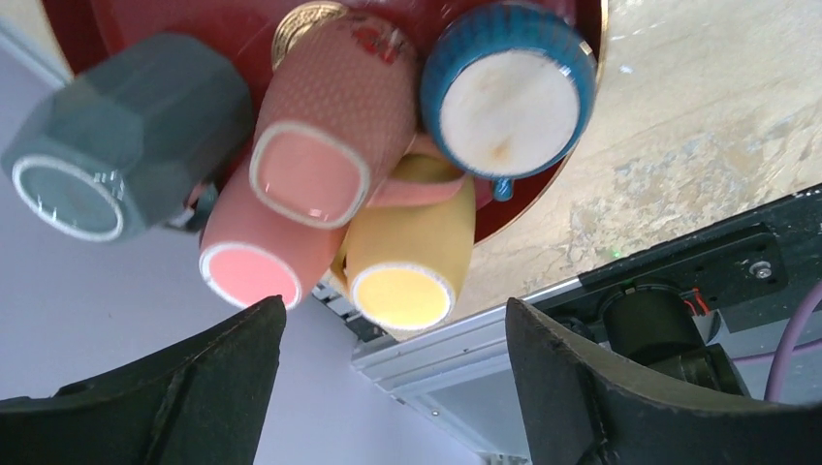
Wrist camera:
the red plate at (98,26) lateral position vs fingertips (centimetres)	left: 18.2
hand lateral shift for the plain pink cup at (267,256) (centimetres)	left: 6.7
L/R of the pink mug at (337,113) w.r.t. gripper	left
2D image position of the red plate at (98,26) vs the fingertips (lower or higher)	higher
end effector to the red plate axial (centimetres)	17.6
